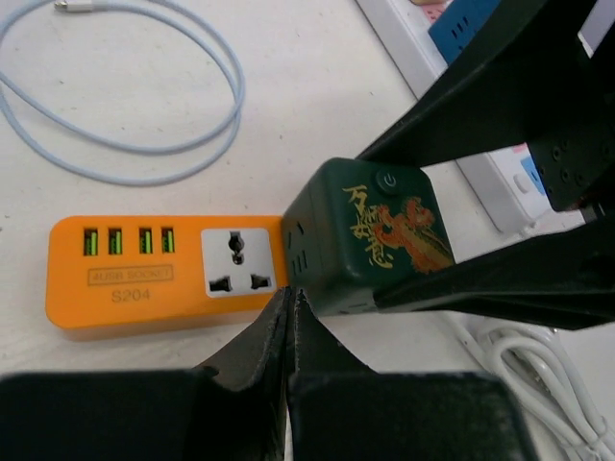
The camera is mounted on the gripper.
What is the depth value of the point at (367, 82)?
Answer:
roughly 31.3 cm
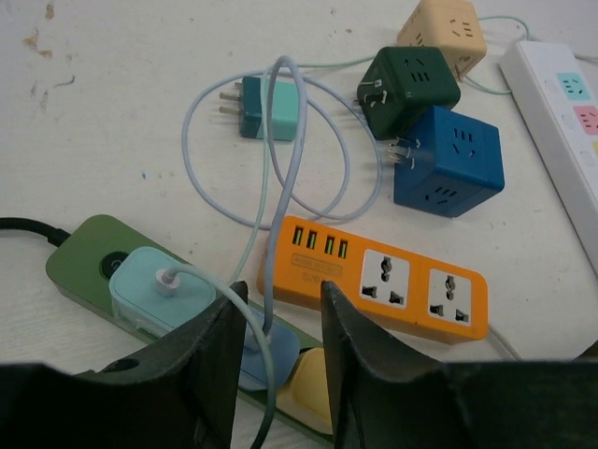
What is the depth value of the point at (366, 178)?
Answer:
roughly 30.2 cm
